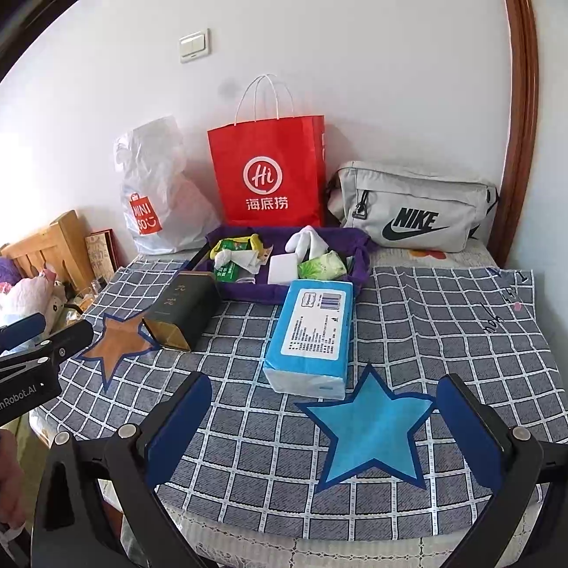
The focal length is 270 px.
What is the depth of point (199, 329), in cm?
37.7
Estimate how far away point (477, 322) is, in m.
0.388
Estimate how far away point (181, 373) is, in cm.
33.0
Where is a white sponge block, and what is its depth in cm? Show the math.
Pixel: (282, 269)
Endpoints: (268, 269), (297, 269)
Size in pixels = 297 - 268 = 29 px
True size ≈ 5.1 cm
Depth = focal length · true size / size in pixels = 270 · 5.1 / 29 = 47.5 cm
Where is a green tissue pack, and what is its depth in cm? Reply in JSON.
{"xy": [324, 267], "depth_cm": 44.9}
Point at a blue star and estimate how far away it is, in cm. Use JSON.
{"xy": [372, 429], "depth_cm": 26.9}
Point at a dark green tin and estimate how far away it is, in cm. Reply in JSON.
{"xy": [184, 311], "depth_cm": 34.4}
